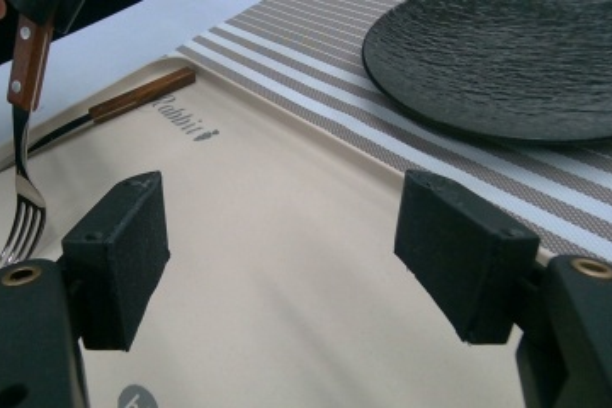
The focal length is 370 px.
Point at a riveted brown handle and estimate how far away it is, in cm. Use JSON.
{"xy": [33, 41], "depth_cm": 17.7}
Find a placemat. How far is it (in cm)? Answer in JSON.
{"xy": [284, 48], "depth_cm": 35.6}
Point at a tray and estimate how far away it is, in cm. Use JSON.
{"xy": [294, 320], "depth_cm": 17.8}
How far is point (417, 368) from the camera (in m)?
0.155
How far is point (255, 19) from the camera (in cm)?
40.8
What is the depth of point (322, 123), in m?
0.274
